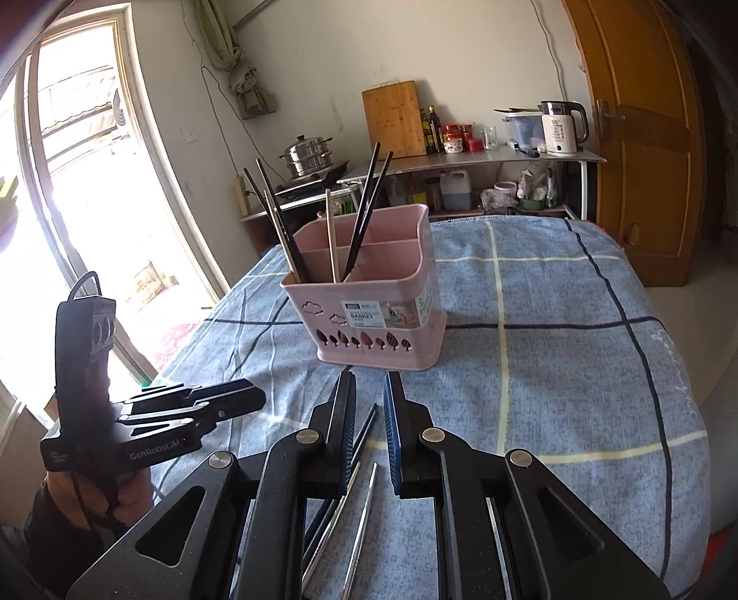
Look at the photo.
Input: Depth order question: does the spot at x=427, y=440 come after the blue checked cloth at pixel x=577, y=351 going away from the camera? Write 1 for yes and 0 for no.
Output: 0
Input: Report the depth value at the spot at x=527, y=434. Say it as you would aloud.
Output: one hundred eighty-eight millimetres
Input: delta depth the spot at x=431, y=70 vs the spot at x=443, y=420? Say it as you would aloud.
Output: eight hundred thirty-three millimetres
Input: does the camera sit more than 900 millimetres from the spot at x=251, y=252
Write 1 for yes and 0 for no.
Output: 1
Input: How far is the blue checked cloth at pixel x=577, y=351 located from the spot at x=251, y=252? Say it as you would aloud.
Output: one thousand six hundred twenty-three millimetres
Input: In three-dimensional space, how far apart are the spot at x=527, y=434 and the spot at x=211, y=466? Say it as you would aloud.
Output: two hundred twenty-two millimetres
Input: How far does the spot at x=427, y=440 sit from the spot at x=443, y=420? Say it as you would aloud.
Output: one hundred seventy-one millimetres
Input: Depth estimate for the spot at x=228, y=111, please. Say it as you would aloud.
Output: one thousand two hundred nine millimetres
